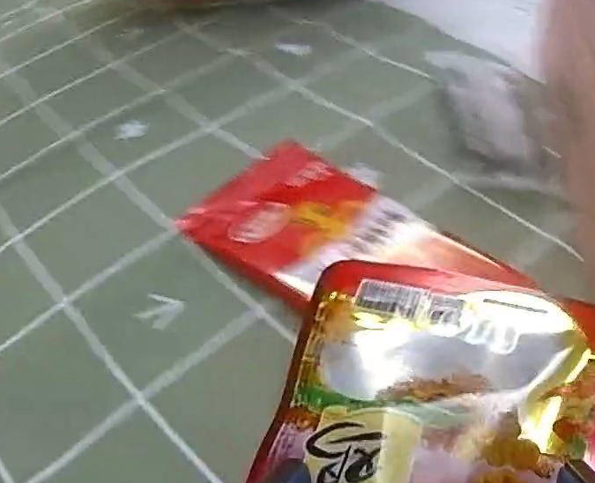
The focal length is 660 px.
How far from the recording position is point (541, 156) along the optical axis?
27.4cm

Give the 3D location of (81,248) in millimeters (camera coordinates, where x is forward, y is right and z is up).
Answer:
(247, -84, -1)

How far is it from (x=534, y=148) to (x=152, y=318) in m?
0.177

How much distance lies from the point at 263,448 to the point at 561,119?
0.198 metres

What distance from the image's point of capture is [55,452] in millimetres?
186

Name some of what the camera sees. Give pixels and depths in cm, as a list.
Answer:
- flat red packet (288, 214): 24.1 cm

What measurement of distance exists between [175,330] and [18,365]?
5.8 cm

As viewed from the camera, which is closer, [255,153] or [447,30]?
[255,153]

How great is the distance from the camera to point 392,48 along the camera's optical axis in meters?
0.343

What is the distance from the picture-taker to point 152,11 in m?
0.391

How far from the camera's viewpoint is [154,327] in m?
0.218

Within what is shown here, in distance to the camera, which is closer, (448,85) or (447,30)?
(448,85)

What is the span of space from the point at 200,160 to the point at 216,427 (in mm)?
127

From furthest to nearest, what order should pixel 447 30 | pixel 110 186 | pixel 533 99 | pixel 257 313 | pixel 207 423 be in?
1. pixel 447 30
2. pixel 533 99
3. pixel 110 186
4. pixel 257 313
5. pixel 207 423

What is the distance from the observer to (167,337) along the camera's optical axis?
0.705ft

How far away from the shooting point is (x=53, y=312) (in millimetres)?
226

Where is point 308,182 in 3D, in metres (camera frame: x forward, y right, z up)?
(0.254, 0.004, 0.023)

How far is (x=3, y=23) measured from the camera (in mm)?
406
